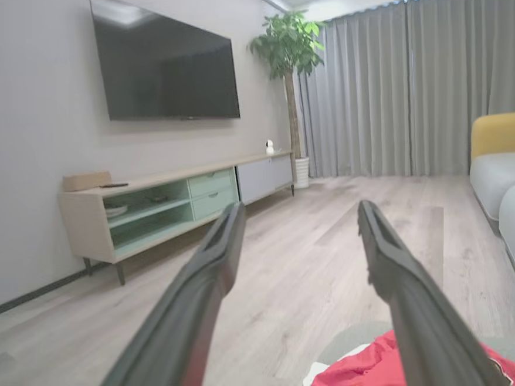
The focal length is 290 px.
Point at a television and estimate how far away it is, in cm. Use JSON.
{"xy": [165, 69], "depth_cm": 197.1}
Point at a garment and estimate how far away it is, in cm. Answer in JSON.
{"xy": [370, 368], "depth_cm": 31.4}
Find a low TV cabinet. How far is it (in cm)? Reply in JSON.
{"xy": [159, 204], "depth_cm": 178.9}
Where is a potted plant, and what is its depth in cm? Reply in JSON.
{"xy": [288, 51], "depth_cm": 304.4}
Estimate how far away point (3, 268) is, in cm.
131.7
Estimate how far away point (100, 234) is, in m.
1.43
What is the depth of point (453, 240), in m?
1.62
